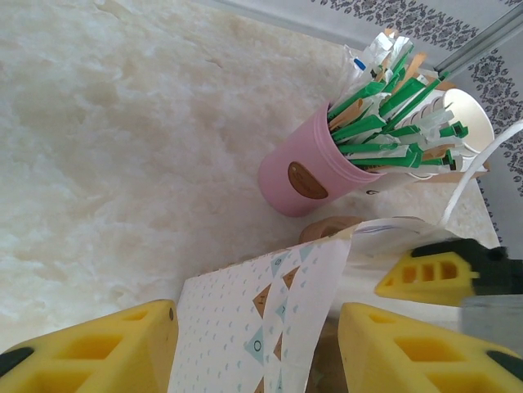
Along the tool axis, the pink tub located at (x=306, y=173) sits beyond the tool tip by 10.8 in.
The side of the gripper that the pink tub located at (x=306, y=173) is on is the right.
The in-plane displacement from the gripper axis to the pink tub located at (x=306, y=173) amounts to 2.1 in right and 2.5 in down.
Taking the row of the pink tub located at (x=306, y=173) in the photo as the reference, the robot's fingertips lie below it.
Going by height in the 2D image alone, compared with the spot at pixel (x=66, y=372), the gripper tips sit higher.
